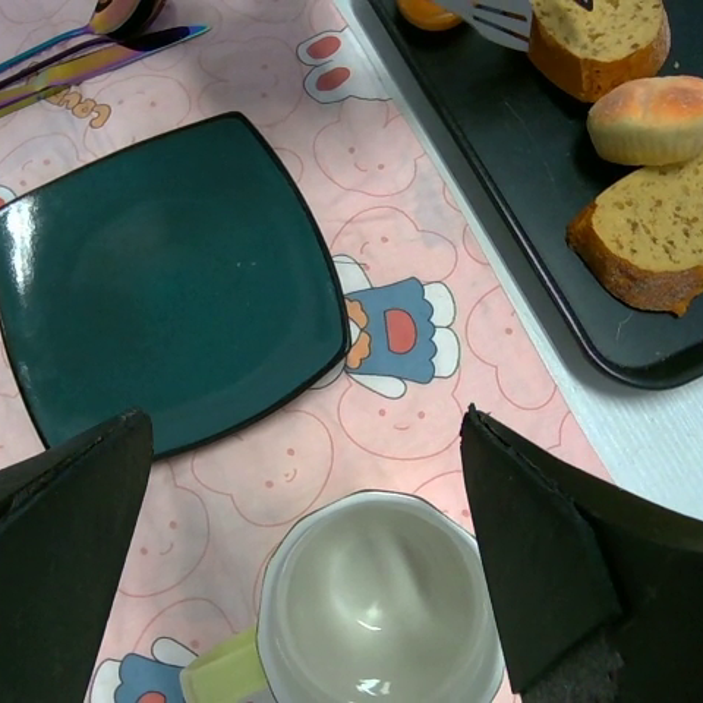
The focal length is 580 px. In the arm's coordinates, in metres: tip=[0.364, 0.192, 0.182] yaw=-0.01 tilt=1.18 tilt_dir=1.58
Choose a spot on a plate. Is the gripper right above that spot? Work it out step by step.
Plate: at (164, 284)
Going straight down, the gripper lands at: (333, 479)
Gap right in the picture ~ -0.097 m
Gap up in the picture ~ 0.109 m
Picture right, in the arm's axes = (cos(yaw), sin(yaw)) = (cos(-0.01), sin(-0.01)) = (1.000, -0.010)
Picture up, in the arm's axes = (-sin(yaw), cos(yaw)) = (0.010, 1.000)
Move = gap right * picture right + gap up * picture up = -0.097 * (1.000, -0.010) + 0.109 * (0.010, 1.000) = (-0.096, 0.110) m
Target = tip + move = (0.364, 0.192) + (-0.096, 0.110) = (0.268, 0.302) m
Length of the move = sqrt((-0.096)**2 + 0.110**2) = 0.146 m
Lined up (within 0.02 m)? 0.146 >= 0.02, so no
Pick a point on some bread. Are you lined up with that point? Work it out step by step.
Bread: at (670, 233)
Going straight down, the gripper lands at: (333, 479)
Gap right in the picture ~ 0.182 m
Gap up in the picture ~ 0.127 m
Picture right, in the arm's axes = (cos(yaw), sin(yaw)) = (cos(-0.01), sin(-0.01)) = (1.000, -0.010)
Picture up, in the arm's axes = (-sin(yaw), cos(yaw)) = (0.010, 1.000)
Move = gap right * picture right + gap up * picture up = 0.182 * (1.000, -0.010) + 0.127 * (0.010, 1.000) = (0.183, 0.125) m
Target = tip + move = (0.364, 0.192) + (0.183, 0.125) = (0.547, 0.317) m
Length of the move = sqrt(0.183**2 + 0.125**2) = 0.222 m
Lined up (within 0.02 m)? 0.222 >= 0.02, so no
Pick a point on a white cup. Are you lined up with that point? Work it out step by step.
White cup: at (377, 611)
Going straight down, the gripper lands at: (333, 479)
Gap right in the picture ~ 0.022 m
Gap up in the picture ~ -0.063 m
Picture right, in the arm's axes = (cos(yaw), sin(yaw)) = (cos(-0.01), sin(-0.01)) = (1.000, -0.010)
Picture up, in the arm's axes = (-sin(yaw), cos(yaw)) = (0.010, 1.000)
Move = gap right * picture right + gap up * picture up = 0.022 * (1.000, -0.010) + (-0.063) * (0.010, 1.000) = (0.021, -0.063) m
Target = tip + move = (0.364, 0.192) + (0.021, -0.063) = (0.385, 0.129) m
Length of the move = sqrt(0.021**2 + (-0.063)**2) = 0.066 m
Lined up (within 0.02 m)? 0.066 >= 0.02, so no
